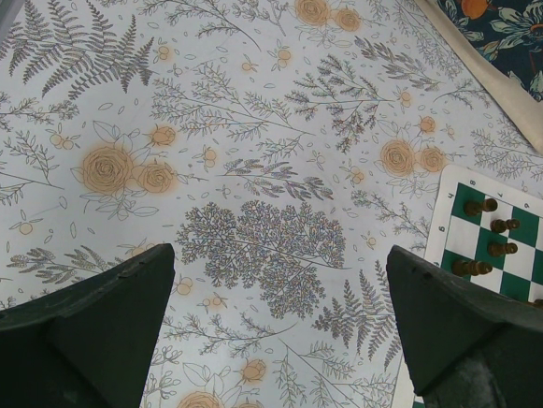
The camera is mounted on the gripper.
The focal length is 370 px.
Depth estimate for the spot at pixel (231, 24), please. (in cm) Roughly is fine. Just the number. 36
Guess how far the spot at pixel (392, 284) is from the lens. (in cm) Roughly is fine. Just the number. 14
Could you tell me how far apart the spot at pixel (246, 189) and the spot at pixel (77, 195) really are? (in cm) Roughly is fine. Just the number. 14
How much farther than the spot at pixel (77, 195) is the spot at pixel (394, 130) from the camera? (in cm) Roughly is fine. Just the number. 7
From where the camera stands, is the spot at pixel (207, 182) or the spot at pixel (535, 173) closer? spot at pixel (207, 182)
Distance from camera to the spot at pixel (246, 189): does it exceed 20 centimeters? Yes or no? yes
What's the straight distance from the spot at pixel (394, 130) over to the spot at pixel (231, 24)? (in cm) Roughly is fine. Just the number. 20
